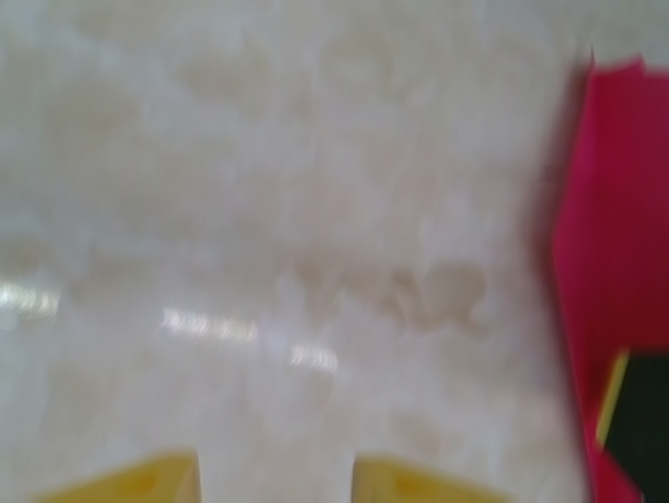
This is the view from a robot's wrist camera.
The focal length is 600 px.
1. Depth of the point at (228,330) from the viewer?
~7.8 inches.
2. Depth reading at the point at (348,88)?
~8.7 inches.
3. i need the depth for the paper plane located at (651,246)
~10.3 inches.
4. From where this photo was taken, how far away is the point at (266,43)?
~8.3 inches.
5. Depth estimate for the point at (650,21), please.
~10.8 inches.
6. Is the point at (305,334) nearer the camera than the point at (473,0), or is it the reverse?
The point at (305,334).
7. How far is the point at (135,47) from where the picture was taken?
~7.7 inches.
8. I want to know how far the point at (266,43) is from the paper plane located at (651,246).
~7.1 inches.
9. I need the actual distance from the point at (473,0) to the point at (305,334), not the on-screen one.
~5.8 inches.
